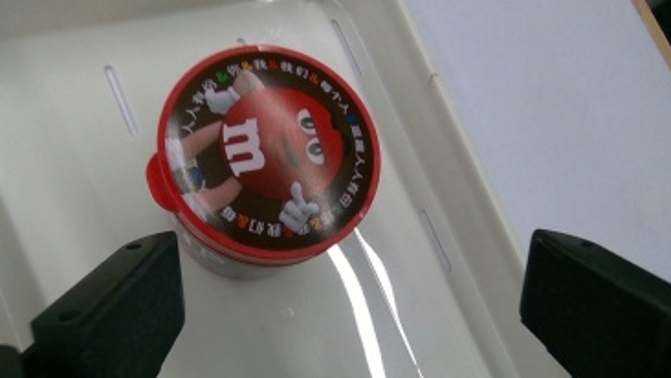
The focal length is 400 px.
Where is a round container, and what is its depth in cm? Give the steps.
Location: (264, 164)
Edges: (198, 64), (327, 249)
Span in the image = sqrt((327 - 198)^2 + (249 - 64)^2) = 226 px
Real span ≈ 6.3 cm
Distance = focal length * real span / span in the image = 400 * 6.3 / 226 = 11.2 cm
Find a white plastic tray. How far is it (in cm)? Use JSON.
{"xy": [367, 345], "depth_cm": 19.3}
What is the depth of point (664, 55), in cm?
32.2
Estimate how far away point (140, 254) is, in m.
0.079
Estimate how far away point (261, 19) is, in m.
0.208
